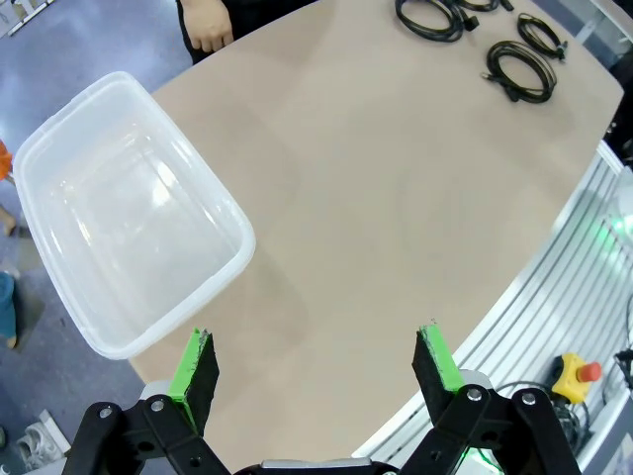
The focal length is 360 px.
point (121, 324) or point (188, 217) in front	point (121, 324)
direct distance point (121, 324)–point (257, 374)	18.1 cm
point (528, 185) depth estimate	51.1 cm
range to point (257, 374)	41.0 cm
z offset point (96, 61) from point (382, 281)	119.5 cm
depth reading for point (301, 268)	45.1 cm
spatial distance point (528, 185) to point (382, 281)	30.6 cm
